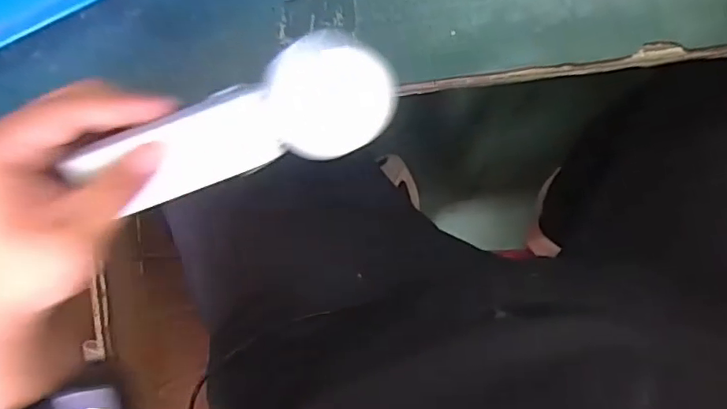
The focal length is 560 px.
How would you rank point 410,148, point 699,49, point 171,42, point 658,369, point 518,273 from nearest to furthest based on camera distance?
point 658,369 < point 699,49 < point 171,42 < point 518,273 < point 410,148

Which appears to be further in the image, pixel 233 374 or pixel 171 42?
pixel 233 374

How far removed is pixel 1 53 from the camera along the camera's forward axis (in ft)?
1.292

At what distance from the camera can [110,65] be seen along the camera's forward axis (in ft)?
1.218

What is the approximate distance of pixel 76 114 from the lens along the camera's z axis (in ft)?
0.918

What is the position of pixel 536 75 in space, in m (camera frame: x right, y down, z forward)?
(0.106, -0.079, 0.343)

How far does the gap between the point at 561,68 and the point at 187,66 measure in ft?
0.763

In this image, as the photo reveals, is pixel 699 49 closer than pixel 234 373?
Yes

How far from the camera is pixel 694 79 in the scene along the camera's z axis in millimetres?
413

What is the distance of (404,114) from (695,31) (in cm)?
75.3

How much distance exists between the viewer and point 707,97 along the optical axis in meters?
0.413

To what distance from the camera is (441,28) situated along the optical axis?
34.8 centimetres

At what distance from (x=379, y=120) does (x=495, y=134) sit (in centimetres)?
75.9

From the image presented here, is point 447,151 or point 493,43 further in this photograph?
point 447,151

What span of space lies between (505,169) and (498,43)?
71.8 centimetres

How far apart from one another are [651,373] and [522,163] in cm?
81.6

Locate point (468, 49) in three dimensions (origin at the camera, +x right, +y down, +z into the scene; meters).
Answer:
(0.065, -0.095, 0.345)

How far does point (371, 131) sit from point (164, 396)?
379mm

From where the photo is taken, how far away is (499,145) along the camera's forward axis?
1.029 meters

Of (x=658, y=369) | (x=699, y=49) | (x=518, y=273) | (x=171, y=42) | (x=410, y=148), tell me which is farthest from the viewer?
(x=410, y=148)

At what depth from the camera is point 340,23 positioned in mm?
356

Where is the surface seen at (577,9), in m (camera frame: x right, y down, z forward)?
(0.128, -0.117, 0.336)

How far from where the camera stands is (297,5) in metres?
0.363
